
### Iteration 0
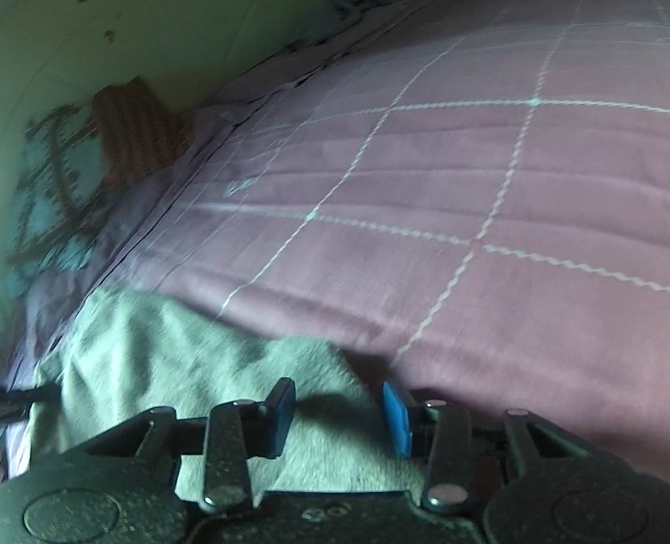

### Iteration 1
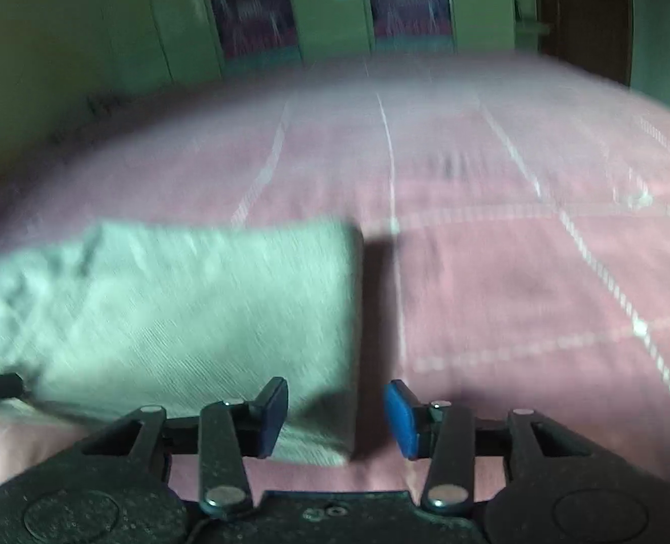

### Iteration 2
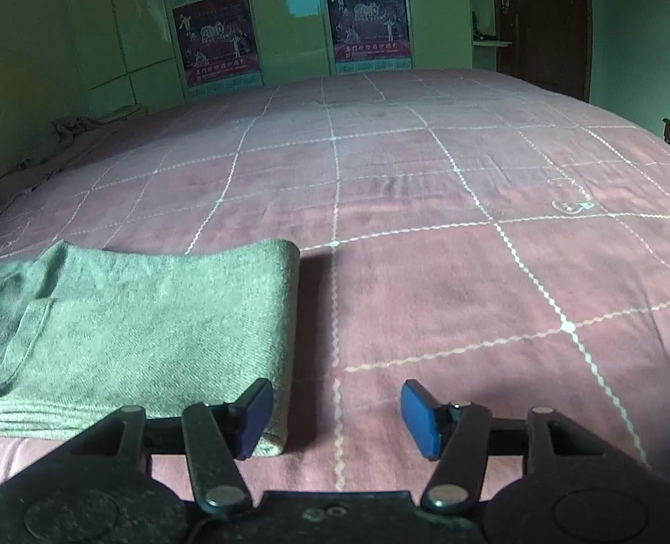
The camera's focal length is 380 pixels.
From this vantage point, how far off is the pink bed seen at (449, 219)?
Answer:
It's about 34.1 cm away.
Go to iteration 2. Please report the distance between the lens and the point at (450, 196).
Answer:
Approximately 37.7 cm.
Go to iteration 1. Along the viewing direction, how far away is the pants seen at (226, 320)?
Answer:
Somewhere near 22.9 cm.
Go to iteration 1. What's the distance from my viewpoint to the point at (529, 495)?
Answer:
I'd say 5.0 cm.
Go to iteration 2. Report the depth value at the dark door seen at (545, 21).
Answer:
Roughly 184.4 cm from the viewpoint.
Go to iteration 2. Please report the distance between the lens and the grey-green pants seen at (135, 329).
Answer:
The camera is 25.3 cm from the grey-green pants seen at (135, 329).
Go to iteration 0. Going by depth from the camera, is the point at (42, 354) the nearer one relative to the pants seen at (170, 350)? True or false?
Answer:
False
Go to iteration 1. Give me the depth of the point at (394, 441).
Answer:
The point at (394, 441) sits about 15.4 cm away.
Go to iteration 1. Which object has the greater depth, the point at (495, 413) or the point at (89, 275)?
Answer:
The more distant is the point at (89, 275).
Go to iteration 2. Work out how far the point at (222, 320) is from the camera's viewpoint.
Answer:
24.6 cm or so.
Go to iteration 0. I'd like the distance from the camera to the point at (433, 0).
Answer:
Depth: 89.4 cm.
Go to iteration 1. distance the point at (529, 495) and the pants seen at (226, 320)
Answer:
Looks like 20.6 cm.
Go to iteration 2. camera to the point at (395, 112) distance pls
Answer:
Roughly 64.6 cm from the viewpoint.
